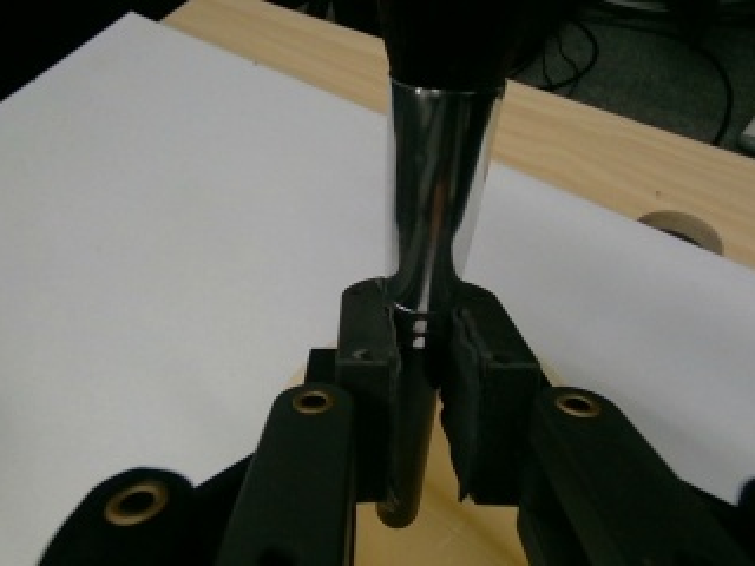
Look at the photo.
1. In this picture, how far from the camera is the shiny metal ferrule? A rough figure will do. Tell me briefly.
Around 7 cm.
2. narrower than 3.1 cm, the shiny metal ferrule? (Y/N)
Y.
